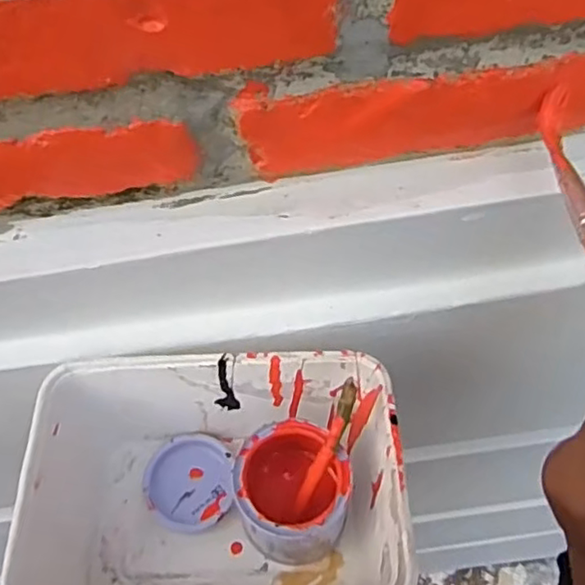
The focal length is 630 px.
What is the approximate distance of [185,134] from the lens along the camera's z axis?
0.259m

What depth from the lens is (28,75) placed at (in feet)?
0.754

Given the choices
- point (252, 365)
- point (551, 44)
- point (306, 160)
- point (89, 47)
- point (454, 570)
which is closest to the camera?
point (89, 47)

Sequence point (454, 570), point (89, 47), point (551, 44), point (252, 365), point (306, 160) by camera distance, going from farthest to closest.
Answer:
point (454, 570), point (252, 365), point (306, 160), point (551, 44), point (89, 47)

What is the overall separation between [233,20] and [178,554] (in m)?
0.265

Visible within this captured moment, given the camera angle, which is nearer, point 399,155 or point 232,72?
point 232,72

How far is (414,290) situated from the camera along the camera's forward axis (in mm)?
340

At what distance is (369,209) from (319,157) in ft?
0.109

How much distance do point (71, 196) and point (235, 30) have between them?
0.109 meters

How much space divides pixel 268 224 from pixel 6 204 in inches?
4.70

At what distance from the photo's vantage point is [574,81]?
0.859 feet

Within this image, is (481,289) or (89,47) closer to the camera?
(89,47)

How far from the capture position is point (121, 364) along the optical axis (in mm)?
321

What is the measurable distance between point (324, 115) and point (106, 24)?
93 millimetres

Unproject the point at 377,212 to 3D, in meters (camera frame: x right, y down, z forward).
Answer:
(0.038, -0.037, 0.290)

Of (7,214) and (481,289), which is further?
(481,289)

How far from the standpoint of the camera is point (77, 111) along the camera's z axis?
0.247 m

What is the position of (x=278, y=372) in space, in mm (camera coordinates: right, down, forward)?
(-8, 41, 327)

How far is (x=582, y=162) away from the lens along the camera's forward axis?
29.6cm

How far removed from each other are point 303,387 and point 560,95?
0.605 ft

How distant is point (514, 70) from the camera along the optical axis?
25.6cm

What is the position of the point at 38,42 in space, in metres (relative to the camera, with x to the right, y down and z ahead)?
(-0.090, -0.089, 0.218)

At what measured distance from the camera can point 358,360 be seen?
32.2 cm
